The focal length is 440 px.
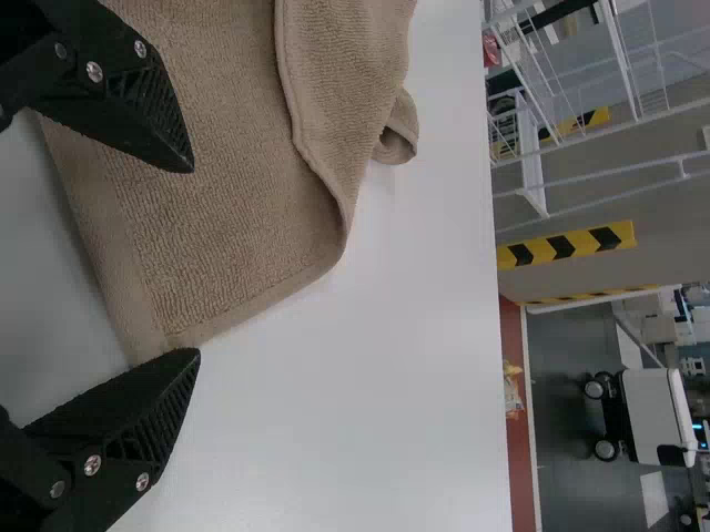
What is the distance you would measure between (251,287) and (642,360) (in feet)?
28.33

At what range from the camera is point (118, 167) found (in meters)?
0.17

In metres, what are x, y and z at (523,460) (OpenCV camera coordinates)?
(0.942, 1.144, 2.508)

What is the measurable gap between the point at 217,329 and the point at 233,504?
0.257 feet

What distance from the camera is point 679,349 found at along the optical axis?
11.36 metres

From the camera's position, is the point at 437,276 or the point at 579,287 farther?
the point at 579,287

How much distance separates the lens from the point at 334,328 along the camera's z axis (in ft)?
0.87

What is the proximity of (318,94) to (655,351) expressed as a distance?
10.38 m

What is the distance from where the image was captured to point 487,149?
531 millimetres

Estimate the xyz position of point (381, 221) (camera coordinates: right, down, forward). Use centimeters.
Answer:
(1.6, -3.1, 32.5)

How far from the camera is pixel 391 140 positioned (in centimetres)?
30.9

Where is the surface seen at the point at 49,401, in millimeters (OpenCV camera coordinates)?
(-106, 48, 148)

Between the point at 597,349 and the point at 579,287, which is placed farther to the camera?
the point at 597,349

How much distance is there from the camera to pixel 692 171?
1.78 metres

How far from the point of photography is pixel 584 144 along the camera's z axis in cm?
213.3

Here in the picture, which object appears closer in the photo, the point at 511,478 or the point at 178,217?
the point at 178,217

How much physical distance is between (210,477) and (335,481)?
81 millimetres

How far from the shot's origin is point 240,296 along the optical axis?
20.6 cm

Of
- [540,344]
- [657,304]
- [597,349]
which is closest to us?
[540,344]

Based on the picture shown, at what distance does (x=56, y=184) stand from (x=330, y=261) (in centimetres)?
13.5

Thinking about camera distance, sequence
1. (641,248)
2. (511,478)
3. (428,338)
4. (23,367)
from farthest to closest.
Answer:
1. (511,478)
2. (641,248)
3. (428,338)
4. (23,367)

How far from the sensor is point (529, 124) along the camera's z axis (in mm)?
2051

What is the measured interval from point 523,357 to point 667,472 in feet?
20.25
